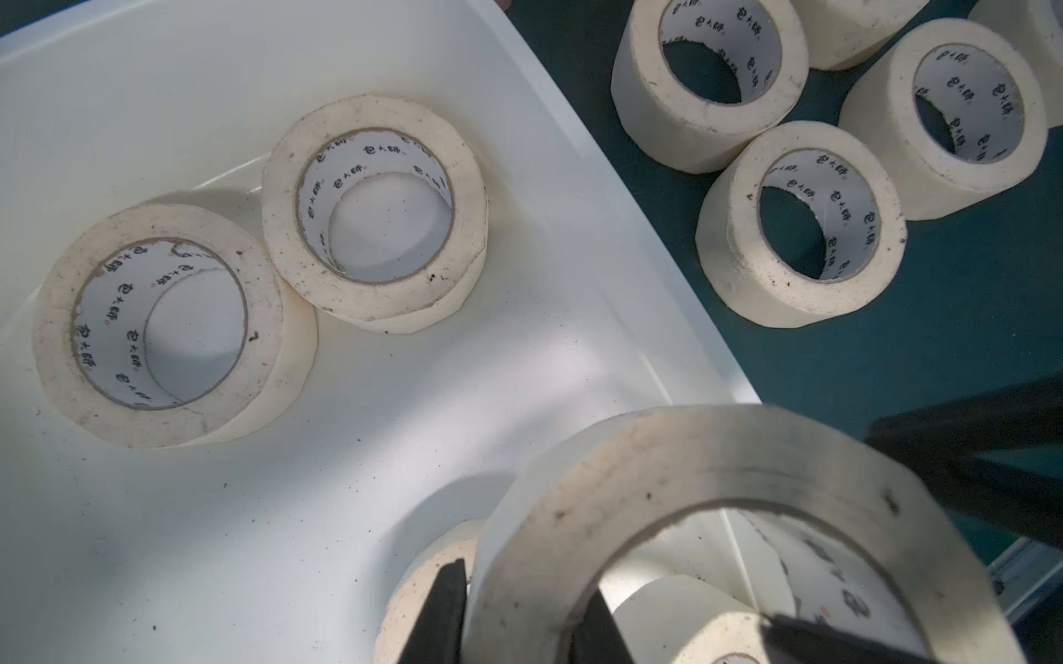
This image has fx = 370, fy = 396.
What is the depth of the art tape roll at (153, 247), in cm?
17.0
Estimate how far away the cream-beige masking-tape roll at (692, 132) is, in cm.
22.4
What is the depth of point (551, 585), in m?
0.071
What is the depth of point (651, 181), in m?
0.252
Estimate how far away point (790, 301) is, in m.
0.218
